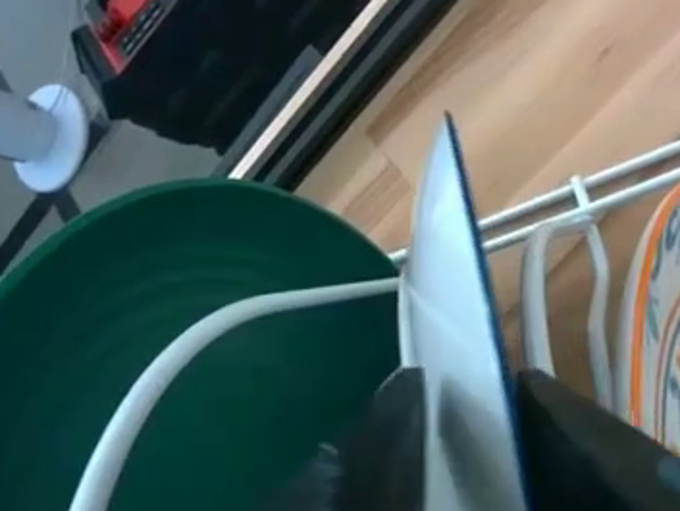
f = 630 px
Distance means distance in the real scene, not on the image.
Question: dist the spot at pixel (559, 276) to the spot at pixel (97, 166)?
Answer: ~161.7 centimeters.

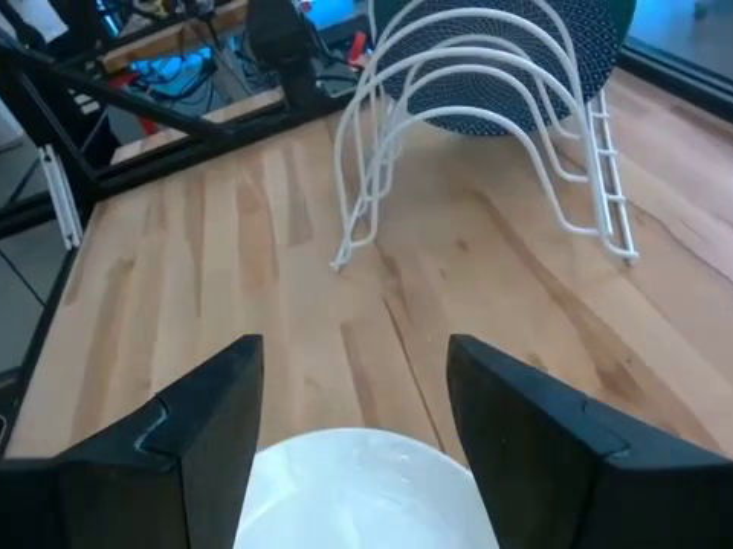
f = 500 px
Question: dist the spot at pixel (339, 471) to the spot at pixel (593, 52)?
Answer: ~42.9 centimeters.

